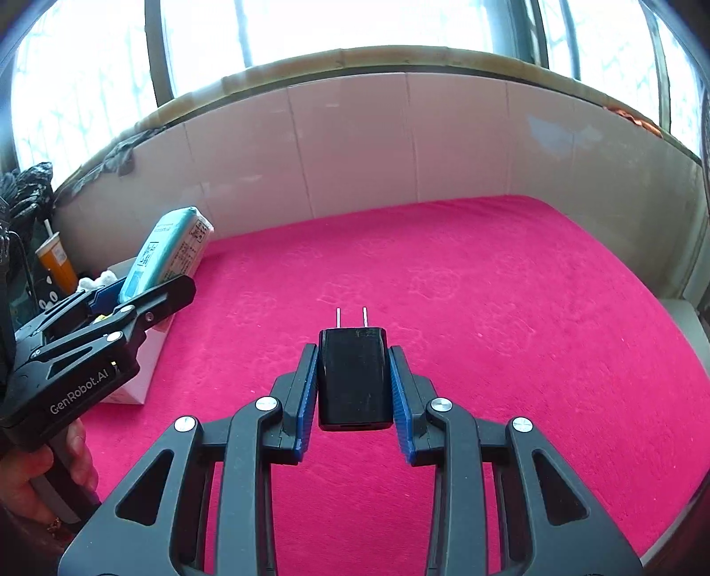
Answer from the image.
depth from camera for the tiled wall at <355, 145>
Report lengths in m.
Answer: Its depth is about 0.415 m.
From where this photo was taken, how far away is the cover at <488, 287> (m)?
Answer: It's 0.282 m away.
How far off is the black plug adapter at <355, 377> from whoever took this picture (m)?
Answer: Roughly 0.103 m.
What's the distance from my viewpoint to the point at <483, 350> (m)?
Answer: The depth is 0.220 m.
